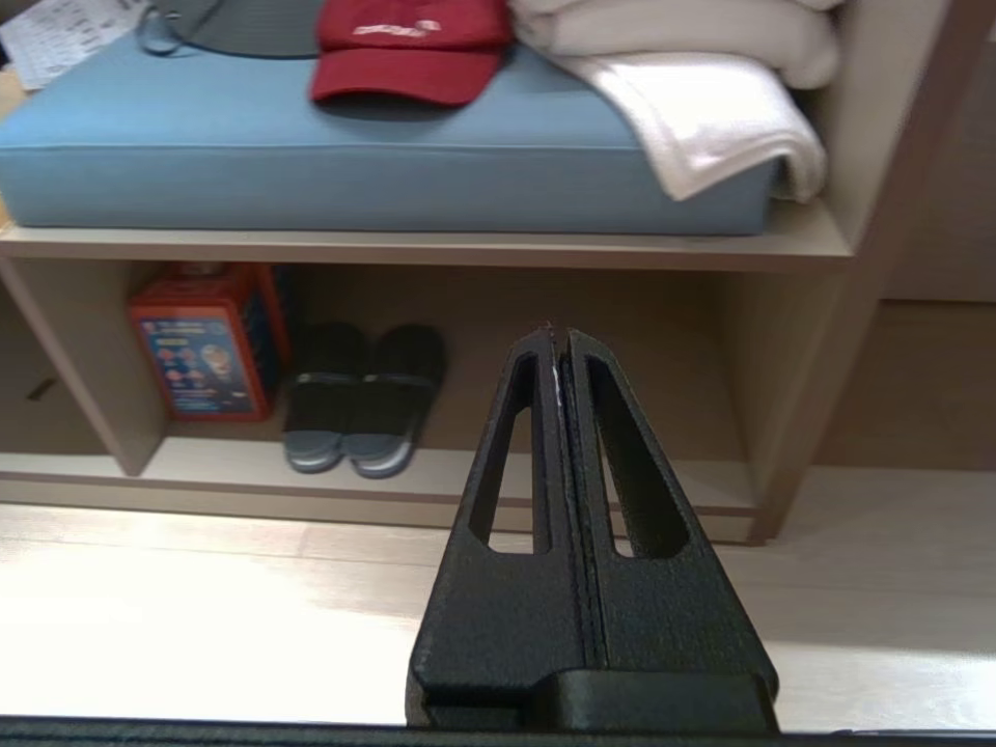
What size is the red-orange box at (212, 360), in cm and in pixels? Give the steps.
Physical span ≈ 20.2 cm
Edge pixels: (186, 274), (230, 419)
Apparent span = √((230 - 186)² + (419 - 274)²) = 152 px
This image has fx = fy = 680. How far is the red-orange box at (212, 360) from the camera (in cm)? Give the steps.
Depth = focal length × physical span / apparent span = 680 × 20.2 / 152 = 90.4 cm
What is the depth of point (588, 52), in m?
0.606
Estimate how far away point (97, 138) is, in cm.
59.7
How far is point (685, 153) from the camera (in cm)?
54.5
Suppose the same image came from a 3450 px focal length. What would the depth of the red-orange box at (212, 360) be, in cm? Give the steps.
Depth = focal length × physical span / apparent span = 3450 × 20.2 / 152 = 458.5 cm
